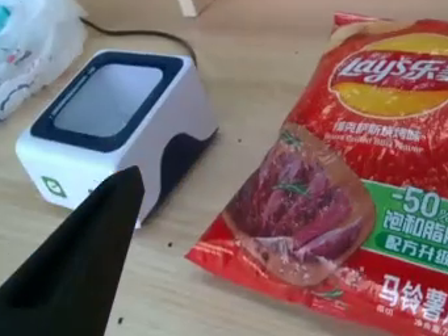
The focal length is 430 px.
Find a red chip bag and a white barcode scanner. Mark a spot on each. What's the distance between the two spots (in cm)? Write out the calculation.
Red chip bag: at (348, 231), depth ≈ 20.8 cm
White barcode scanner: at (129, 117), depth ≈ 28.1 cm
Offset across the image ≈ 15.0 cm
Depth offset = 28.1 - 20.8 = 7.3 cm
Straight-line distance = √(offset across the image² + depth offset²) = √(15.0² + 7.3²) = 16.7 cm
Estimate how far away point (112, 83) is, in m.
0.307
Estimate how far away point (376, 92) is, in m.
0.239
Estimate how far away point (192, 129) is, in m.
0.319
